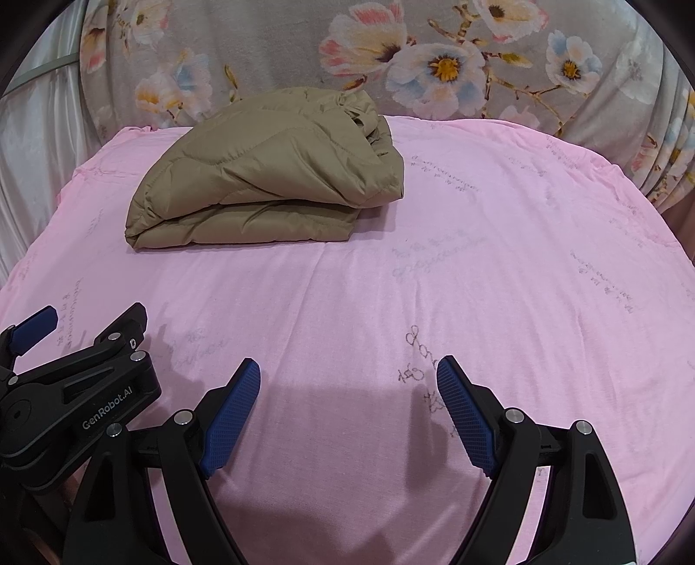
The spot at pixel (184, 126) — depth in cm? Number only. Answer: 52.1
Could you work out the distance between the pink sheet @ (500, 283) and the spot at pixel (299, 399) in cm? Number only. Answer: 15.9
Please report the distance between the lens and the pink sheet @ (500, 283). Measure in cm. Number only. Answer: 17.8
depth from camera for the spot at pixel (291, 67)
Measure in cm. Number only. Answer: 41.2
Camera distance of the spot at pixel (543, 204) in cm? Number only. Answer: 27.2
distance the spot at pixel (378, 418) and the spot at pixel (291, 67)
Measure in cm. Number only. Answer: 62.5
